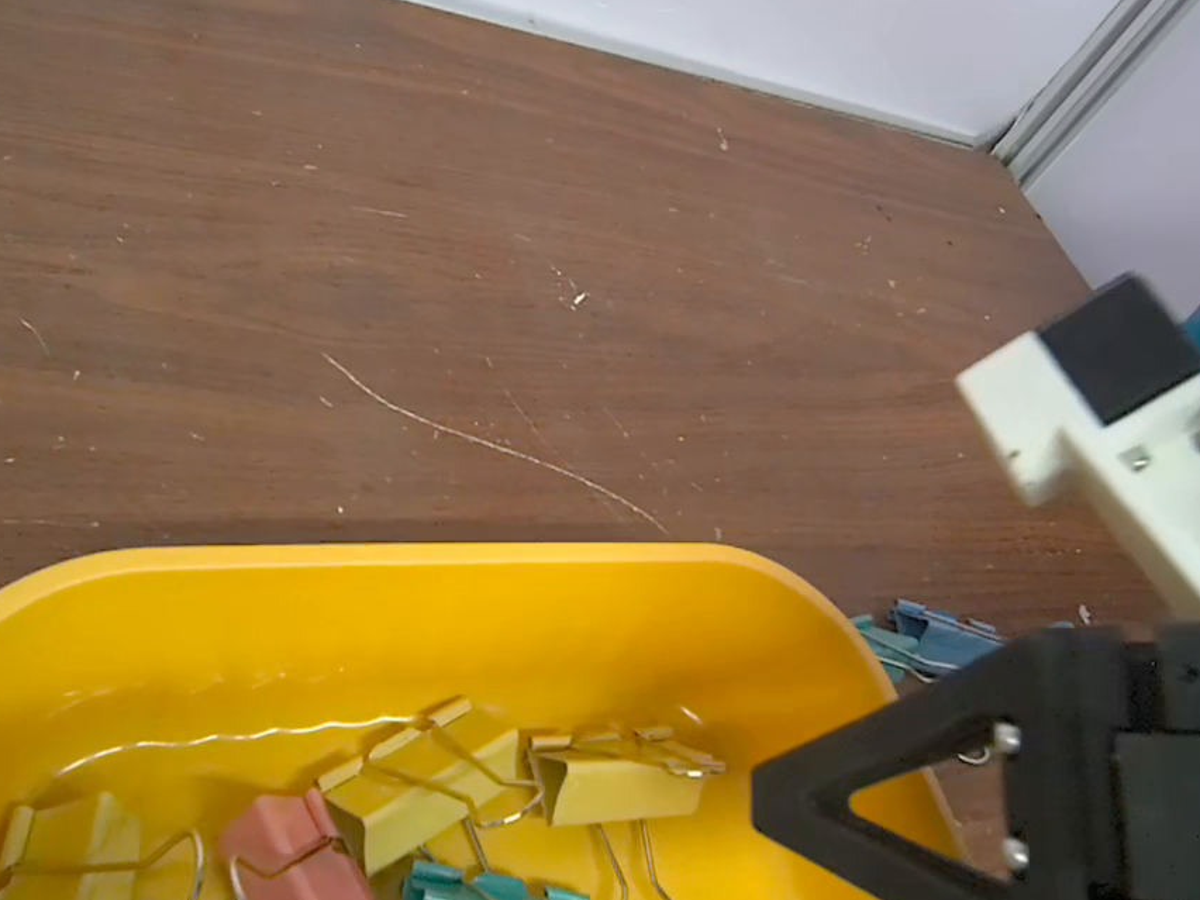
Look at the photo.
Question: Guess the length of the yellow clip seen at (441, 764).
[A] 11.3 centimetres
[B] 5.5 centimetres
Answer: [B]

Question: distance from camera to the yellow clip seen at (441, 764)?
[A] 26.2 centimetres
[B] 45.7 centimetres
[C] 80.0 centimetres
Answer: [A]

